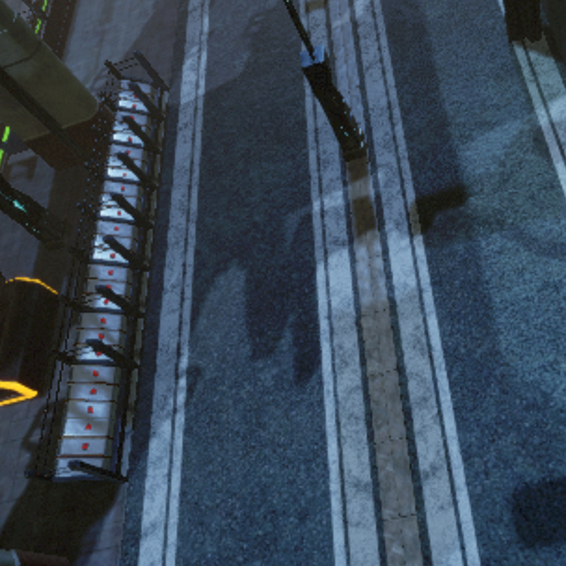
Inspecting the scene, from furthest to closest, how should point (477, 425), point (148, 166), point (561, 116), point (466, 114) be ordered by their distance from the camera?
point (148, 166)
point (466, 114)
point (561, 116)
point (477, 425)

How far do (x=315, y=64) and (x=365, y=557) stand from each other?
8651 mm

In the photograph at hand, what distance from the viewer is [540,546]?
7.75 m

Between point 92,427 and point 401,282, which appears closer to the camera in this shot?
point 401,282

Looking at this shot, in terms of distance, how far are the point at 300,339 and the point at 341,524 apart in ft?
11.7

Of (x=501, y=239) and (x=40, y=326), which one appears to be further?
(x=40, y=326)

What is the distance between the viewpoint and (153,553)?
1050 centimetres

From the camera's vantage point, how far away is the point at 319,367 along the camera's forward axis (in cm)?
1095

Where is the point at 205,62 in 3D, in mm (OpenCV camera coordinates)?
(-1918, -5985, 17581)

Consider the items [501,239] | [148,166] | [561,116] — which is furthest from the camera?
[148,166]

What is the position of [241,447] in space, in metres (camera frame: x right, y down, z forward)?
(-0.68, 2.95, 10.81)

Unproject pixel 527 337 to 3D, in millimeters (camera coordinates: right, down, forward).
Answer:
(4123, 925, 9411)

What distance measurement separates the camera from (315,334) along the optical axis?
11363mm

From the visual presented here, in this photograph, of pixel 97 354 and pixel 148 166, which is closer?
pixel 97 354

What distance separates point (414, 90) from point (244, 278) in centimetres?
578

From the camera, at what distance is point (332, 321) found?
37.2 feet

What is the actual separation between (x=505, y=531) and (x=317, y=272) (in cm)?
610

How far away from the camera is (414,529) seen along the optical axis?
8.67 m

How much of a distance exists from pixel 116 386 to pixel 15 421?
2.56 meters

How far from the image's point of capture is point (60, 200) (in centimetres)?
1695

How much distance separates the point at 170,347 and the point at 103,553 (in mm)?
3945

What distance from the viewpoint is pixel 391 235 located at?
1180 centimetres

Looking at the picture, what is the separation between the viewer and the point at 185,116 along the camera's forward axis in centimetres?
1667
